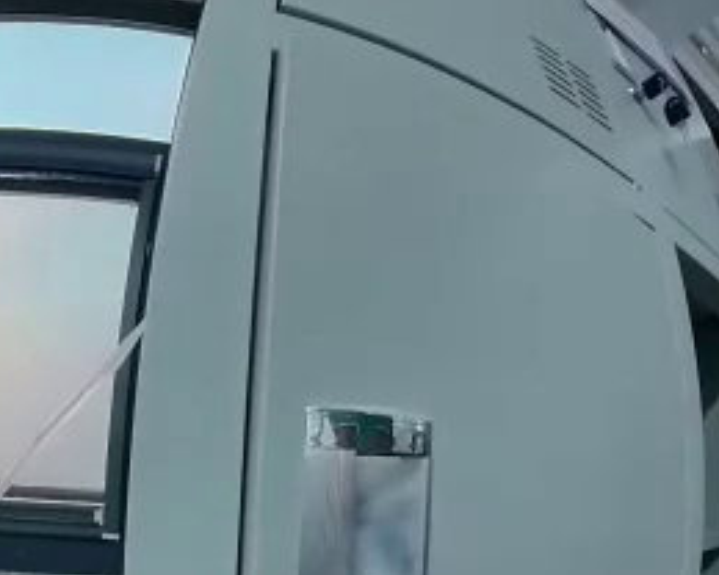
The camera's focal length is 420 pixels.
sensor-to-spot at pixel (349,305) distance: 137 millimeters
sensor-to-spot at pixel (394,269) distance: 151 millimeters
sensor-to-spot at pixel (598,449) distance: 153 millimeters
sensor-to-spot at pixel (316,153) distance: 158 millimeters
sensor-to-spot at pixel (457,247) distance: 167 millimeters
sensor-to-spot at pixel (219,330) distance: 114 millimeters
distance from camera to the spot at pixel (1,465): 679 millimeters
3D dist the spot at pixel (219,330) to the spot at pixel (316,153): 78 millimeters
